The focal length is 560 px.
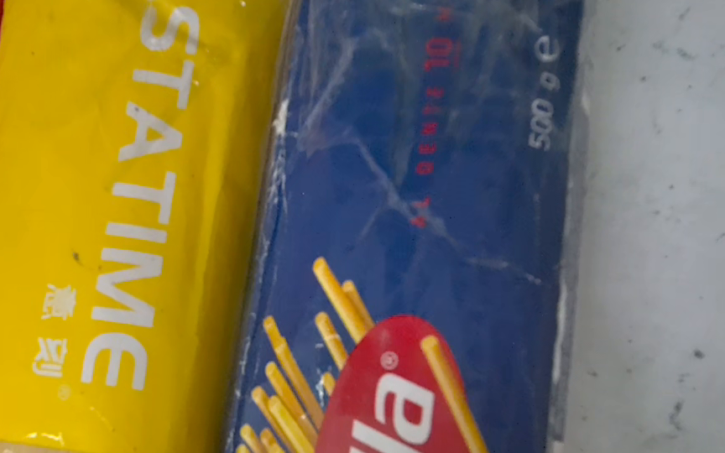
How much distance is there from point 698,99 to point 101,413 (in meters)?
0.170

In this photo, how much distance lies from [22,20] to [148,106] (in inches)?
1.97

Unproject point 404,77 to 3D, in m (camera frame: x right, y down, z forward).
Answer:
(0.008, -0.028, 0.134)

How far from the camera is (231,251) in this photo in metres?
0.148

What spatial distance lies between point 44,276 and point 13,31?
2.83 inches

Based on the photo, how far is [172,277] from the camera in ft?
0.447

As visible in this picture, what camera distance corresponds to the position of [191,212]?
14.4 centimetres

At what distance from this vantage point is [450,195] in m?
0.125

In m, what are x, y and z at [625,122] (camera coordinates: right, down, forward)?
(0.067, -0.023, 0.173)

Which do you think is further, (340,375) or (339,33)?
(339,33)

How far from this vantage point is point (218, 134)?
153 mm

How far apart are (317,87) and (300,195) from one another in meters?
0.024

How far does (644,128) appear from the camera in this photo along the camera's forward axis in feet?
0.564

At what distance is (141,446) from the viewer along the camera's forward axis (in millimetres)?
121

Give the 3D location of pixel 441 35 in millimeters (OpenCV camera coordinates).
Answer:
(15, -36, 137)

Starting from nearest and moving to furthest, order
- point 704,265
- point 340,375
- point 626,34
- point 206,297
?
point 340,375 → point 206,297 → point 704,265 → point 626,34

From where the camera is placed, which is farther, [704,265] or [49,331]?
[704,265]

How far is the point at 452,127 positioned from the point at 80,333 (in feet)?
0.314

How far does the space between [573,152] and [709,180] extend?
5.4cm

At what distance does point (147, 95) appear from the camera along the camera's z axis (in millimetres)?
151

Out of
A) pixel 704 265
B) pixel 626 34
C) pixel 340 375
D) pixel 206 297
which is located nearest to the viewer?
pixel 340 375

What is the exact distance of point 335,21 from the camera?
0.467 feet

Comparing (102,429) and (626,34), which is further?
(626,34)
